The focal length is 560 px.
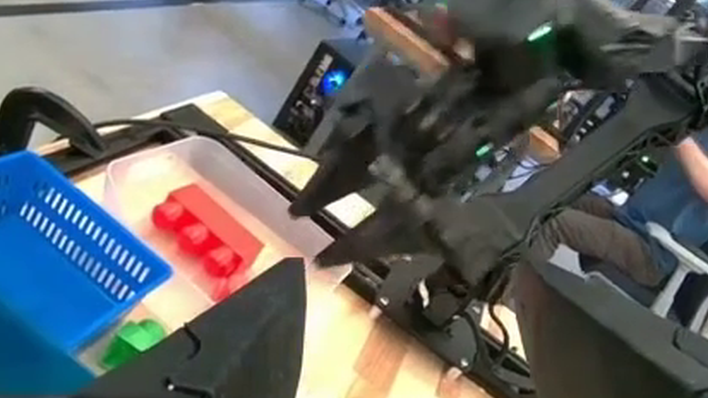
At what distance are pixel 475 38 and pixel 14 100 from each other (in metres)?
0.43

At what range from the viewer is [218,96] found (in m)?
0.81

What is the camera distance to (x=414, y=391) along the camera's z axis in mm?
549

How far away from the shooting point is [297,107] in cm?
257.8

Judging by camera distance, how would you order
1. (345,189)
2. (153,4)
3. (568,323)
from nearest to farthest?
(568,323), (345,189), (153,4)

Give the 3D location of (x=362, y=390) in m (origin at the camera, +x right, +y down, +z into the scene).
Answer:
(0.008, 0.176, 0.514)

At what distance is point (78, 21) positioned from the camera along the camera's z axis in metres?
2.52

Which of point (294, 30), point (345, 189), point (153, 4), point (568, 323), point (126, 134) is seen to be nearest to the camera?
point (568, 323)

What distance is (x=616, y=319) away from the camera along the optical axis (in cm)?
7.6

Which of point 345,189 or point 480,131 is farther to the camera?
point 345,189

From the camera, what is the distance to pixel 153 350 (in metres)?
0.07

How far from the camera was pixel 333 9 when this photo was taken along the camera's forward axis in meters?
4.78

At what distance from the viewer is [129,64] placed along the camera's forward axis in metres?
2.46

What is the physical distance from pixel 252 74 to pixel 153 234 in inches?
105.51

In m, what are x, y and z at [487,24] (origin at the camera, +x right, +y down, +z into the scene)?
(0.076, -0.099, 0.311)

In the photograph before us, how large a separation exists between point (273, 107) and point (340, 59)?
551mm

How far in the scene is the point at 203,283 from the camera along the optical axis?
0.50 m

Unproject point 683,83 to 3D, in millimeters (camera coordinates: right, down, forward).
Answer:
(325, -114, 532)

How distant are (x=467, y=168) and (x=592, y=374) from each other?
0.29 meters

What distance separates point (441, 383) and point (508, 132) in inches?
12.59

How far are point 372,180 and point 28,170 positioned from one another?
0.27m

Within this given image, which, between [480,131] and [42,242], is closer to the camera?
[480,131]
